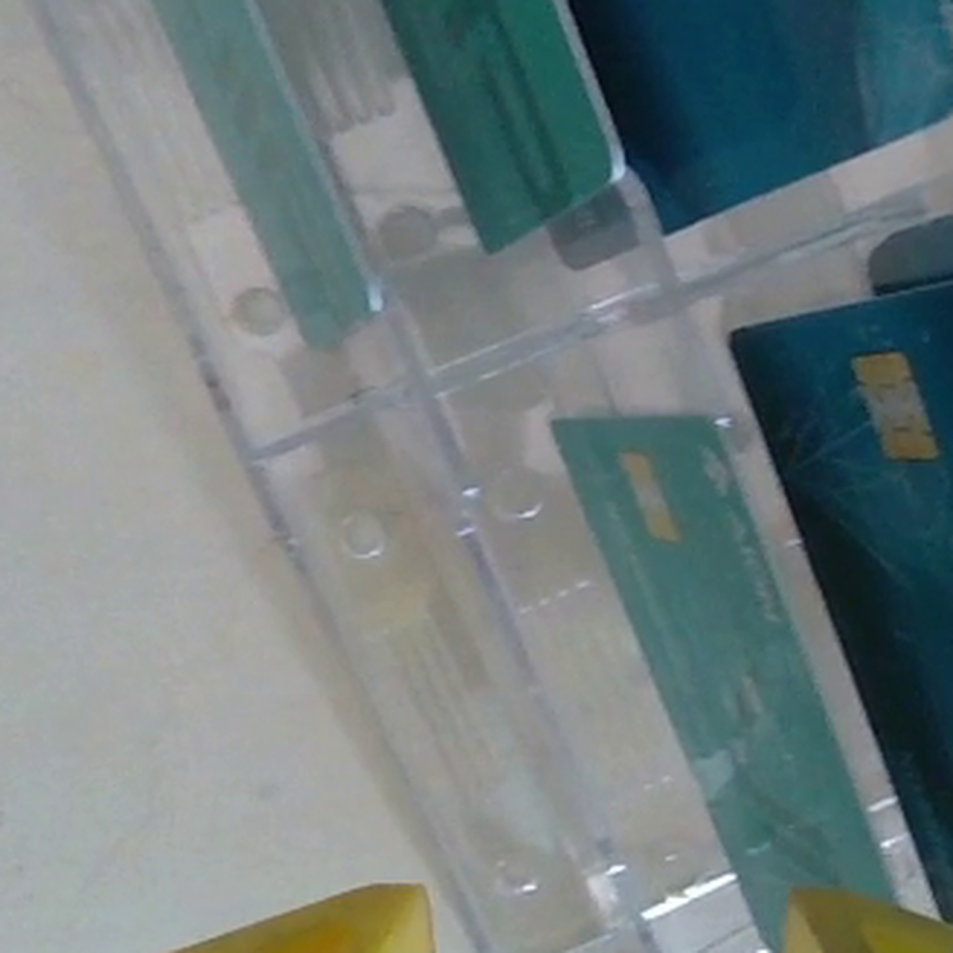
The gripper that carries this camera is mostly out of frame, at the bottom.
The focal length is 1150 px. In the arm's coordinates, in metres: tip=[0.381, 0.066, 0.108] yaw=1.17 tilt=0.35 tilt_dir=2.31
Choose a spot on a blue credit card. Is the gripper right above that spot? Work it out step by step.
Blue credit card: at (939, 422)
Going straight down, the gripper lands at: (523, 658)
Offset right in the image: about 0.034 m
Offset up in the image: about 0.042 m
Image right, in the arm's axes = (cos(yaw), sin(yaw)) = (cos(1.17), sin(1.17)) = (0.390, 0.921)
Image up, in the arm's axes = (-sin(yaw), cos(yaw)) = (-0.921, 0.390)
Move = offset right * image right + offset up * image up = 0.034 * (0.390, 0.921) + 0.042 * (-0.921, 0.390) = (-0.025, 0.048) m
New position = tip + move = (0.381, 0.066) + (-0.025, 0.048) = (0.356, 0.114) m
Length of the move = sqrt((-0.025)^2 + 0.048^2) = 0.054 m
Lined up (within 0.02 m)? 0.054 >= 0.02, so no
